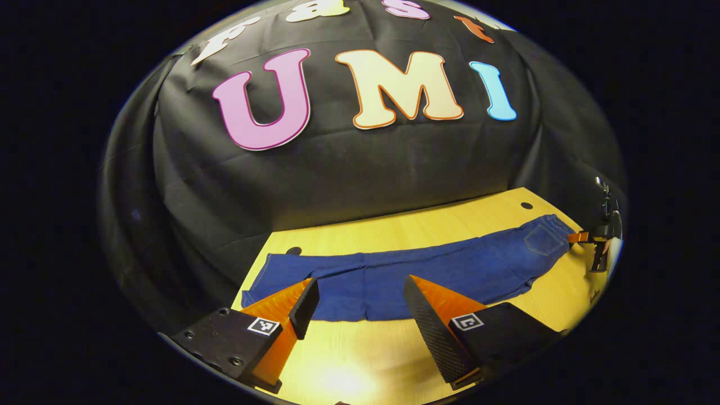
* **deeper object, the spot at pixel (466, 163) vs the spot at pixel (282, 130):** spot at pixel (466, 163)
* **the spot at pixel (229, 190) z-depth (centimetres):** 51
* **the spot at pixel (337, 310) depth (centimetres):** 31
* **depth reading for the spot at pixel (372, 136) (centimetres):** 44
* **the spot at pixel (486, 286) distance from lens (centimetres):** 27
